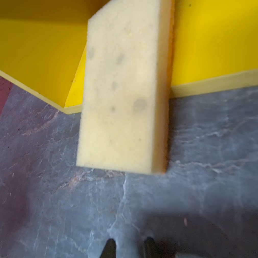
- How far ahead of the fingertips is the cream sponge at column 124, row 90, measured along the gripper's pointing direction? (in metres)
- About 0.053 m.
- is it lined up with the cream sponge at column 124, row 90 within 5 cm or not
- No.
